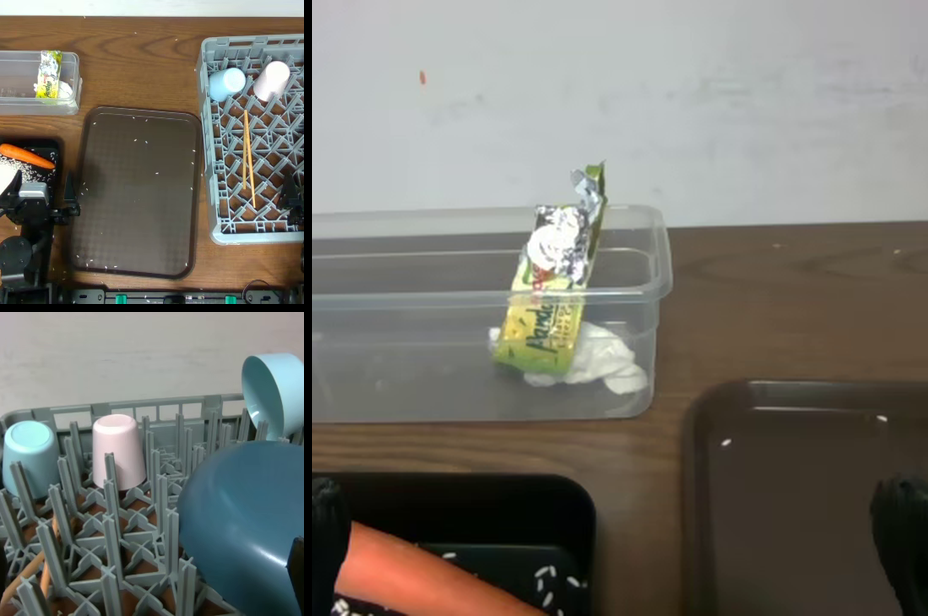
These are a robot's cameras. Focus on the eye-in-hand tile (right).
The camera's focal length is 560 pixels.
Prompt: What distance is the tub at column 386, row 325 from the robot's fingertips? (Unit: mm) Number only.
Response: 248

